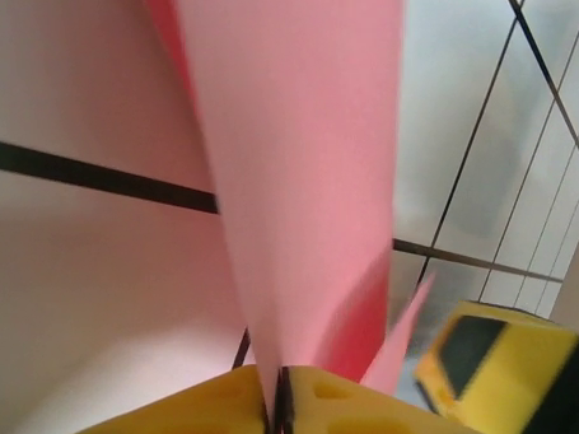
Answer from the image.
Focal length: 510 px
Estimate the camera's range to the surface at column 300, row 94. (in centimeters) Leave out the unit.
10.5
Please report how much more distance separates the camera from the surface at column 346, row 290 than from the surface at column 234, row 59. (in centimeters) Leave out the unit.
6.0
So is the paper at pixel column 300, row 124 further from the camera than 8 cm, would you say? Yes or no?
yes
I'd like the distance from the camera to the surface at column 34, row 409. (in centimeters) Leave out the unit.
8.5
Does the surface at column 167, row 306 fall at a range of less than 7 cm from the camera? Yes or no?
no
The surface at column 344, row 71 closer than 20 cm to the lens? Yes or no?
yes
Estimate the distance that separates the surface at column 167, row 306 and the paper at pixel column 300, row 124. (in centimeters) Leave out the unit.
4.7
How far does the camera sit from the surface at column 163, row 276 (centimeters)? Leave out the unit.
9.8
